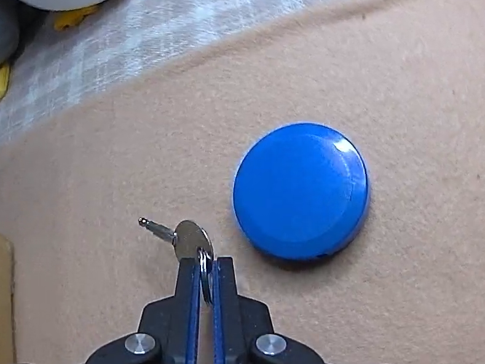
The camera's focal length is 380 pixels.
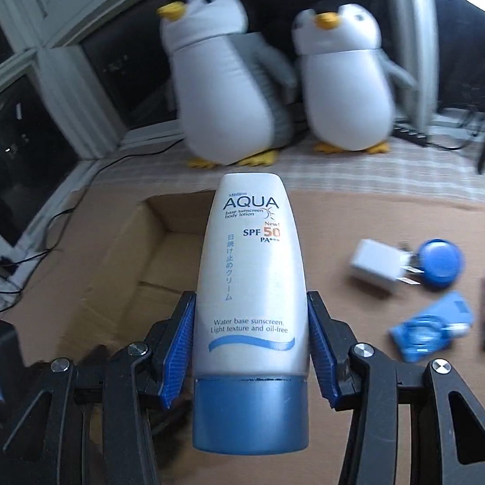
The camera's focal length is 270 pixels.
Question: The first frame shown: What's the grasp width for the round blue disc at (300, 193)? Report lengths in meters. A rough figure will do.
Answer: 0.05

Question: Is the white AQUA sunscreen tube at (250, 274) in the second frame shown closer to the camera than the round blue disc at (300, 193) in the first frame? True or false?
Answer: true

